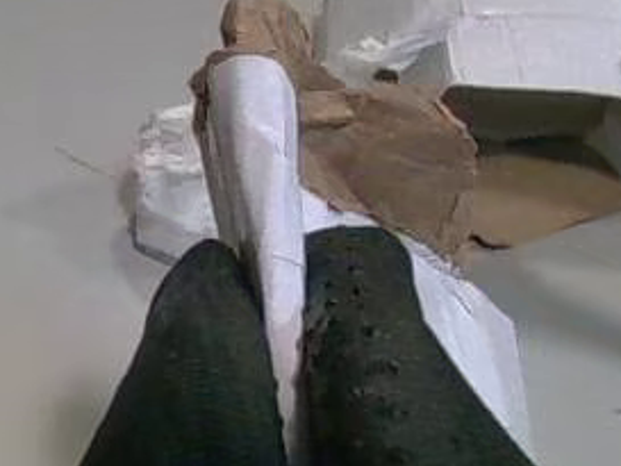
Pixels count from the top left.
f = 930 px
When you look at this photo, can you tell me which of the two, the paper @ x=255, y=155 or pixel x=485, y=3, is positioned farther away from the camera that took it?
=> Pixel x=485, y=3.
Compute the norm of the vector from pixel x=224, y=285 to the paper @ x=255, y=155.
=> 1.2 cm.
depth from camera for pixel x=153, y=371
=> 7.2 cm.
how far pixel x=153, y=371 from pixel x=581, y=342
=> 25.3 cm.
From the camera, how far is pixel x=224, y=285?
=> 8.5 cm.
